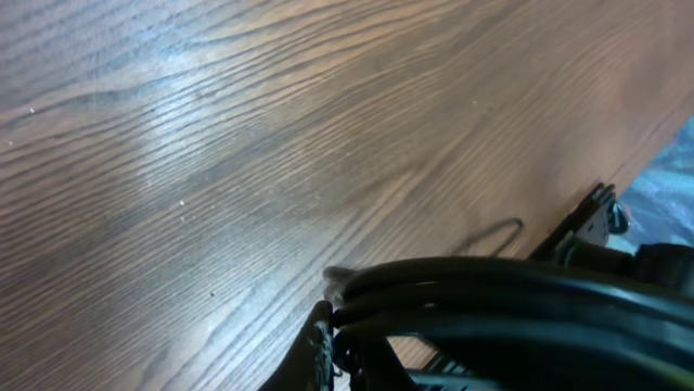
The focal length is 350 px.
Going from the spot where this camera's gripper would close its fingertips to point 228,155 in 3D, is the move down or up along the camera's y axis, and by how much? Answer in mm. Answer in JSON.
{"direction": "up", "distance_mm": 61}

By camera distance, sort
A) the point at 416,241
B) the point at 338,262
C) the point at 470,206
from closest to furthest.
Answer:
the point at 338,262
the point at 416,241
the point at 470,206

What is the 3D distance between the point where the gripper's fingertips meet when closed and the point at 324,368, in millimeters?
30

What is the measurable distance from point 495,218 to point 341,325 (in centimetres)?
36.3

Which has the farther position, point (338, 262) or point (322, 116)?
point (338, 262)

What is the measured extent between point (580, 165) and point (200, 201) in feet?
1.630

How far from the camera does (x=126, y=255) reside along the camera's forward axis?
8.46 inches

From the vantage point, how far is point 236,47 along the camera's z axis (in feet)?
0.753

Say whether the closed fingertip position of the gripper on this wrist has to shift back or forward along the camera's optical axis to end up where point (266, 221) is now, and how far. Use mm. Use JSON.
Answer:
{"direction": "forward", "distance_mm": 164}

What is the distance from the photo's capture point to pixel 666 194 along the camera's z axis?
85.8 centimetres

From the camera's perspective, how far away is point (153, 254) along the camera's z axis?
0.223 m

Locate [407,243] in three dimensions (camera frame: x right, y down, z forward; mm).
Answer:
(56, 45, 338)

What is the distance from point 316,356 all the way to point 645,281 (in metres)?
0.419

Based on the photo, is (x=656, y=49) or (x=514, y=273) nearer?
(x=514, y=273)

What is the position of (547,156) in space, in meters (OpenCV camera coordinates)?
(0.251, -0.050, 0.442)

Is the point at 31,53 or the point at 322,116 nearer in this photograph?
the point at 31,53

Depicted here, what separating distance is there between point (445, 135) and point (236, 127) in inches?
7.85

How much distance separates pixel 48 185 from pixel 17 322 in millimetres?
77

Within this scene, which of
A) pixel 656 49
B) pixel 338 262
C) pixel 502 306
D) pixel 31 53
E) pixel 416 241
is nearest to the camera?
pixel 502 306

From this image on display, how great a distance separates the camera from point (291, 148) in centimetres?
26.0

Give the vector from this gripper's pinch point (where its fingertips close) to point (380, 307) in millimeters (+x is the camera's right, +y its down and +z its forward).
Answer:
(9, -7, -11)

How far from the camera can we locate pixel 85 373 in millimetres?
213

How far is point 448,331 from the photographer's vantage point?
79mm

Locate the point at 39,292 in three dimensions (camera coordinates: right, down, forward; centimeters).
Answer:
(-17.3, 5.4, 19.5)

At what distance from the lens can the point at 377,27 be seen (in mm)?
283

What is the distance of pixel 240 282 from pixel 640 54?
2.138ft

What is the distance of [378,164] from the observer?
1.002 feet
